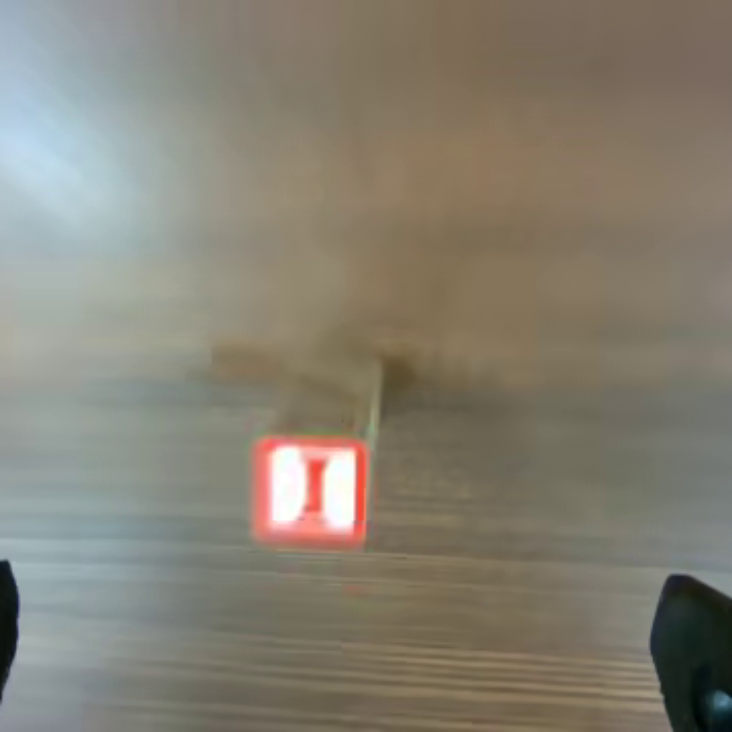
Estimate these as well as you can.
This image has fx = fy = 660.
What is the remaining forward travel for the fingers to reach the blurred red-framed square at pixel x=310, y=491? Tell me briefly.
Answer: 0.088 metres more.
Estimate the left/right move needed to align the gripper with the blurred red-framed square at pixel x=310, y=491. Tell me briefly.
Answer: From here, 0.008 metres left.
